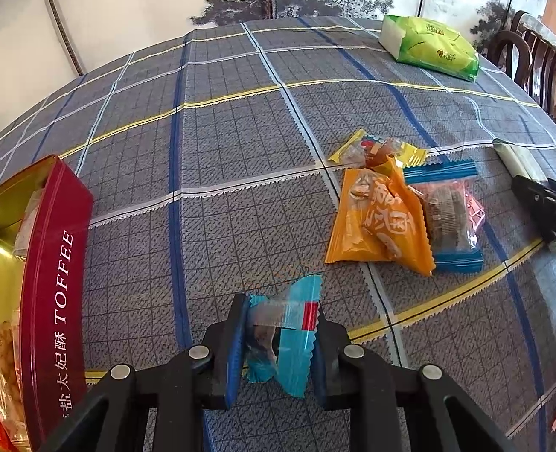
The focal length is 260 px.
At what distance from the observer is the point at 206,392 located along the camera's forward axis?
6.0 centimetres

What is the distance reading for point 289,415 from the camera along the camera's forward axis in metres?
0.099

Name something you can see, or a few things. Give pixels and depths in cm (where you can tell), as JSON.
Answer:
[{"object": "open red toffee tin", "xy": [53, 287]}, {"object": "small blue-wrapped snack", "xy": [292, 338], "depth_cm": 8.2}, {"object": "clear blue-edged biscuit packet", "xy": [449, 214]}, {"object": "yellow candy", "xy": [368, 150], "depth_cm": 15.5}, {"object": "orange packet", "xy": [377, 223], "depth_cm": 12.2}]

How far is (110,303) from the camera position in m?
0.128

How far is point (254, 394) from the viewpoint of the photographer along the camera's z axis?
0.104 meters

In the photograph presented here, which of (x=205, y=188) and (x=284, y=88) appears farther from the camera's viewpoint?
(x=284, y=88)

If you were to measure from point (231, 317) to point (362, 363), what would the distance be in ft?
0.161

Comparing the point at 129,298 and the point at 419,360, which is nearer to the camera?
the point at 419,360

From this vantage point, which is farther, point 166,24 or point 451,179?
point 166,24

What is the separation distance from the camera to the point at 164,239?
148 mm

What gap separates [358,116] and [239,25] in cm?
33.1

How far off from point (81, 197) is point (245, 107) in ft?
0.503

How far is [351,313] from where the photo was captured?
123 mm

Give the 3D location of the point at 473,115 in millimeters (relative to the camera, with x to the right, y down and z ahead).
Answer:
(218, -126, 215)

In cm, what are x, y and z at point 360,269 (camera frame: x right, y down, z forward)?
(4.4, 2.3, 13.5)

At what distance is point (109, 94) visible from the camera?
0.264 meters

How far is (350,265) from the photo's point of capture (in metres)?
0.136

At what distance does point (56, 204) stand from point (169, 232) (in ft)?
0.264
